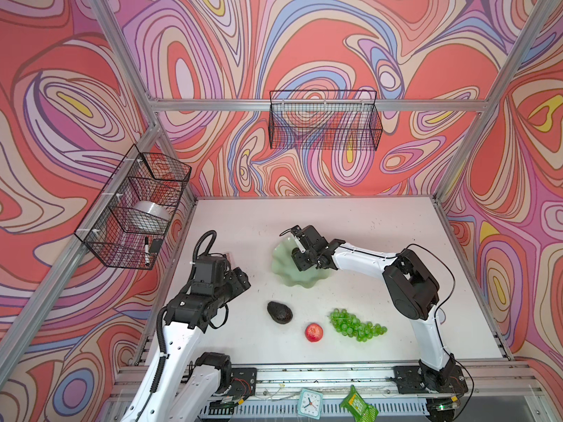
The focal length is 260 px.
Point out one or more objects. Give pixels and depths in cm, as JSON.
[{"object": "green snack packet", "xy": [353, 398], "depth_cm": 71.2}]
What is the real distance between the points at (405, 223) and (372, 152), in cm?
34.3
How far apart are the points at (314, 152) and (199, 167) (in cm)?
51.0
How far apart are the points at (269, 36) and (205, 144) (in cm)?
46.8
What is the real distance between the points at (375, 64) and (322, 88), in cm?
18.8
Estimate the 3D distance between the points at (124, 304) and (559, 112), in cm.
135.7
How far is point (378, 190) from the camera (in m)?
1.269
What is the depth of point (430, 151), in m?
1.105
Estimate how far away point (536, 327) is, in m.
0.752
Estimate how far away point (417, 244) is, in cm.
57.2
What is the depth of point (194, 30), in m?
0.768
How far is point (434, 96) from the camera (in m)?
0.934
